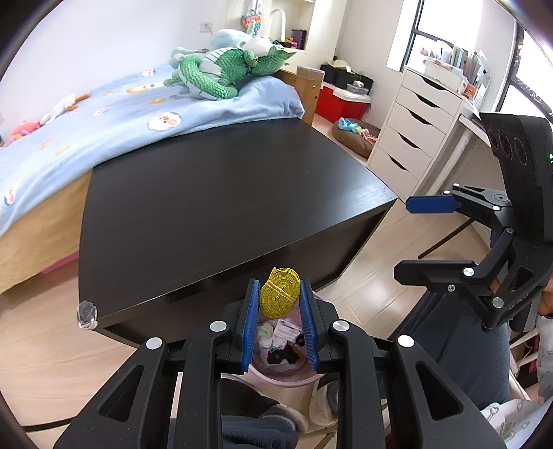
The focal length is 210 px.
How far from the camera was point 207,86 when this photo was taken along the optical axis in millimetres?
445

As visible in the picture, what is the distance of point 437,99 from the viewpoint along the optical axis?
0.615 metres

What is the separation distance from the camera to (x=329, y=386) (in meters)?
0.407

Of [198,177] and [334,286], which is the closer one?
[198,177]

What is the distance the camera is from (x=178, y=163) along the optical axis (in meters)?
0.369

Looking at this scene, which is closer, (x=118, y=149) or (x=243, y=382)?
(x=118, y=149)

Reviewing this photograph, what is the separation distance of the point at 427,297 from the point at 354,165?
12.58 inches

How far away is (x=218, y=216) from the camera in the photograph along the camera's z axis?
0.980 ft

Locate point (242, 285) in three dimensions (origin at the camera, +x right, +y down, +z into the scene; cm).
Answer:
(-6.4, 8.9, 35.7)

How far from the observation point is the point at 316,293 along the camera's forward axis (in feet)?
2.143

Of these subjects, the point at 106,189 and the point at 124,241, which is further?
the point at 106,189

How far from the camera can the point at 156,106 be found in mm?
520

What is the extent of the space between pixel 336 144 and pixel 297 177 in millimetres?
199

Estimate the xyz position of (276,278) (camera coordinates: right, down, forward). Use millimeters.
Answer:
(-1, 25, 117)

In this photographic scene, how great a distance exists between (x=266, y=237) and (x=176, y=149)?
30.1 centimetres

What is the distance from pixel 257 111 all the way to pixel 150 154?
30.6 centimetres

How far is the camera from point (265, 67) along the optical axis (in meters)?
0.534
